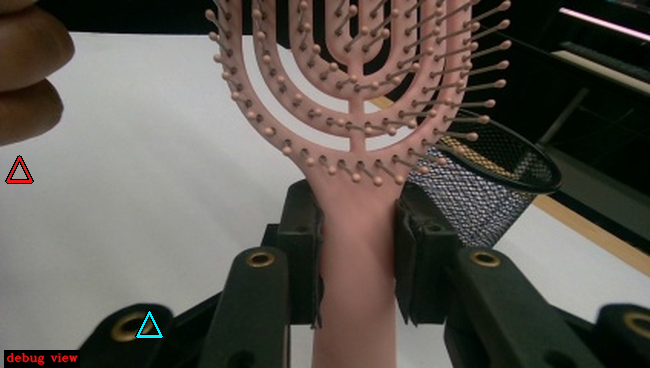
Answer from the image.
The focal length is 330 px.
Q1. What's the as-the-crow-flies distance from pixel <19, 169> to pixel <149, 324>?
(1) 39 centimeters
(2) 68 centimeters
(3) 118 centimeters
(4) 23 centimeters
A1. 4

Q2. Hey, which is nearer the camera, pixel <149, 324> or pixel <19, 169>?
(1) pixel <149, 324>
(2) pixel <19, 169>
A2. 1

